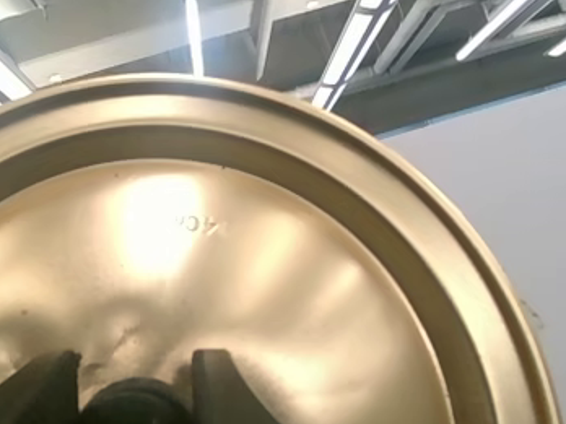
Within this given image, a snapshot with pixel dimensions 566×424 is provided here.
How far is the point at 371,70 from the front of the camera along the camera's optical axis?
5015mm

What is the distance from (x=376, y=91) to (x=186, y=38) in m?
1.981

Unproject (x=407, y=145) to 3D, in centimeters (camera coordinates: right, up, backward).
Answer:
(10.0, 5.4, -53.3)

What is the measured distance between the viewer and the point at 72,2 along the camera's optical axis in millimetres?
2808

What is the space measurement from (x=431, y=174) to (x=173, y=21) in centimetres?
300.1

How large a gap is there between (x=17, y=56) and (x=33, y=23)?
302 mm

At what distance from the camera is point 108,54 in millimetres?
3409

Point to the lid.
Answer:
[160,236]

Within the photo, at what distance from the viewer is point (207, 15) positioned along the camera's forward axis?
3.327 metres

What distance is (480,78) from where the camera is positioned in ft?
16.722

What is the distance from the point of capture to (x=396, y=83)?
506.3cm

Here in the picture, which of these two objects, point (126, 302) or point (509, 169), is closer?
point (126, 302)

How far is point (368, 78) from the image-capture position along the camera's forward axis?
16.527 ft

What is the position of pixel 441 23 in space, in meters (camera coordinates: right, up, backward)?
(1.126, 1.362, -4.738)

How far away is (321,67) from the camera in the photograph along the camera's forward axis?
4.628m
